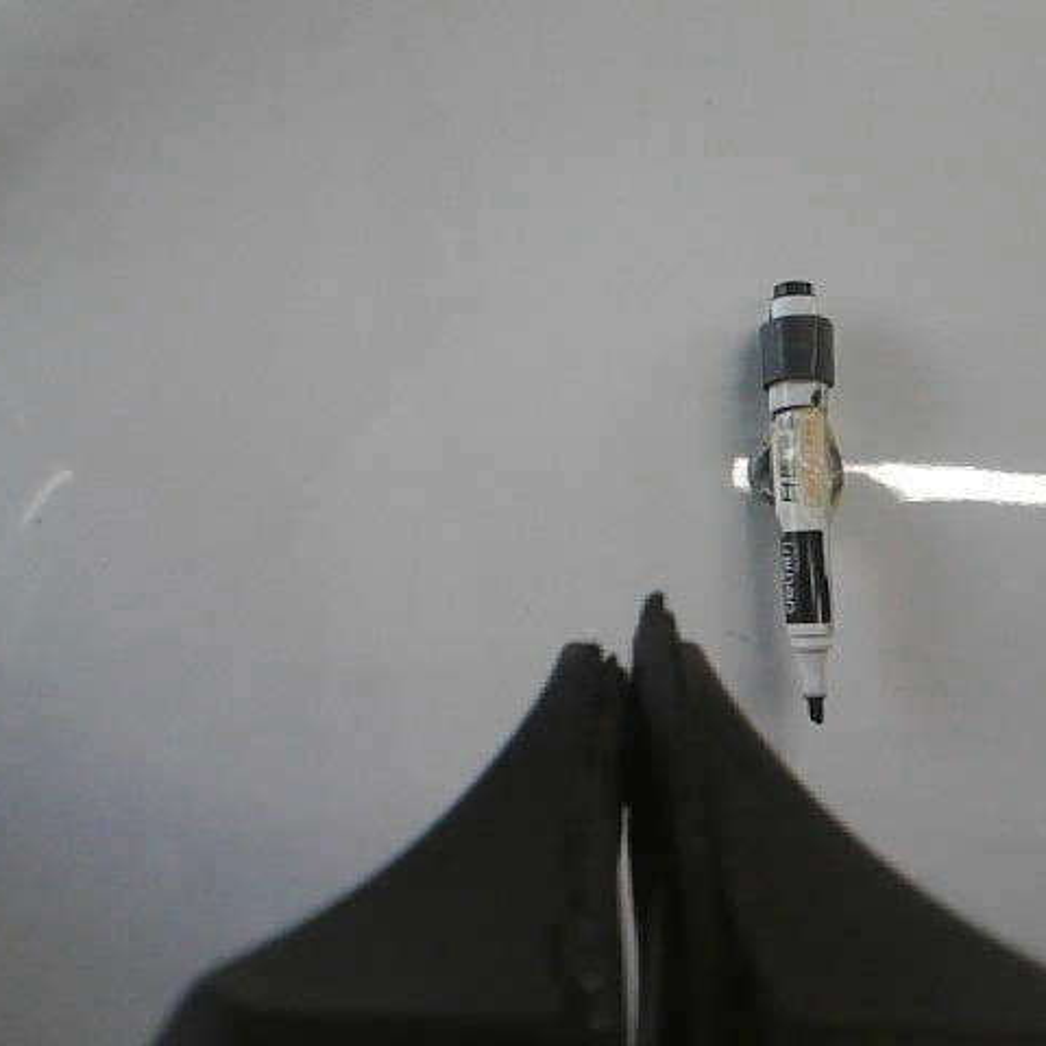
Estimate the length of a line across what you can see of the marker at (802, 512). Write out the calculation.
Actual size ~ 13.7 cm
Endpoints: (786, 284), (817, 721)
Size in the image = sqrt((817 - 786)**2 + (721 - 284)**2) = 438 px
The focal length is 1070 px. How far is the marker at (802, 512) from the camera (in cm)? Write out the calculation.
Depth = focal length * actual size / size in the image = 1070 * 13.7 / 438 = 33.5 cm
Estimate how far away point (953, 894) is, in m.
0.34
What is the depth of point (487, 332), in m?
0.36
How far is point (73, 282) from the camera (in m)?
0.36
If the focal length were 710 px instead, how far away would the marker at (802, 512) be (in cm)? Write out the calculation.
Depth = focal length * actual size / size in the image = 710 * 13.7 / 438 = 22.2 cm
